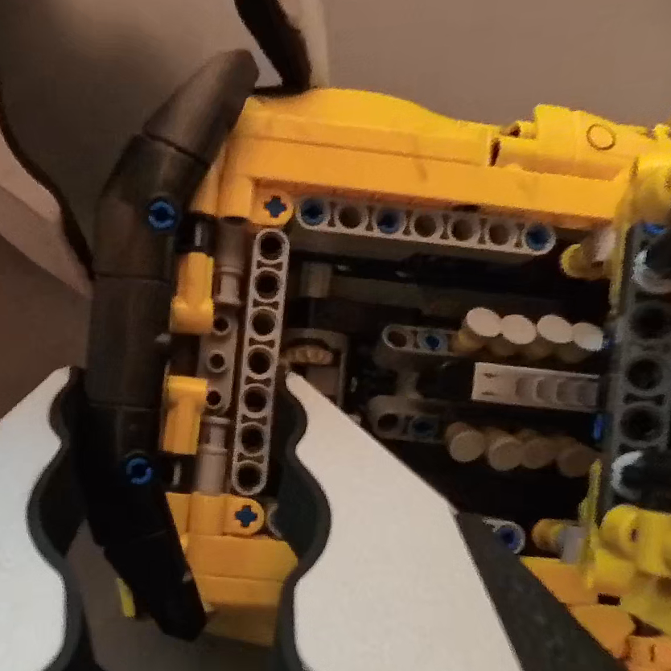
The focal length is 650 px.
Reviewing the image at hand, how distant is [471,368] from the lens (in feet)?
0.47

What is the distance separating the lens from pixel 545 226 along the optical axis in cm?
15.4

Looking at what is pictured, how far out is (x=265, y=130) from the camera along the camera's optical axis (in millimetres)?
138

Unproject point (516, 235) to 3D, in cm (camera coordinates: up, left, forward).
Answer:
(1.8, -3.5, 15.3)

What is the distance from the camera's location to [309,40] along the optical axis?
14.2cm

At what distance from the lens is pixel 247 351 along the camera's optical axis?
131 millimetres

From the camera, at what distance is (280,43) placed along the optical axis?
14.0 centimetres

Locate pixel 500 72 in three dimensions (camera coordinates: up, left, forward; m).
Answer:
(0.068, -0.040, 0.209)

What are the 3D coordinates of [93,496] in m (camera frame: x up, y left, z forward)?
(-0.031, 0.046, 0.112)

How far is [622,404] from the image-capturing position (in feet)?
0.38

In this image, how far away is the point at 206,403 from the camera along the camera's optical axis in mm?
129

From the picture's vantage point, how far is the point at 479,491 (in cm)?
15.3
